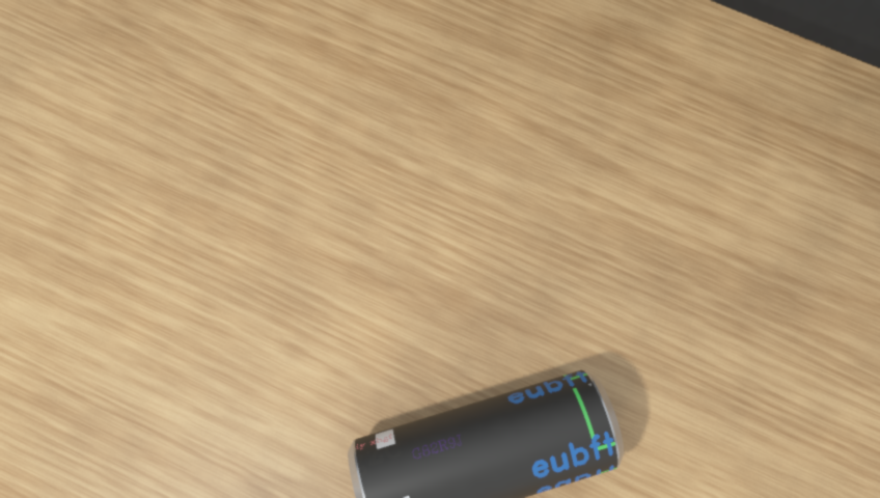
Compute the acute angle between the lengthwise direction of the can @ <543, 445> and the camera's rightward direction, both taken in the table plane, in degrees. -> 17
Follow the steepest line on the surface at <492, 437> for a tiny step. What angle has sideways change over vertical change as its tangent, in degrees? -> 72
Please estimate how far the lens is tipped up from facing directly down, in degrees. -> 12
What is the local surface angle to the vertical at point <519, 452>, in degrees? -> 84
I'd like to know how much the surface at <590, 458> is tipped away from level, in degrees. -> 36
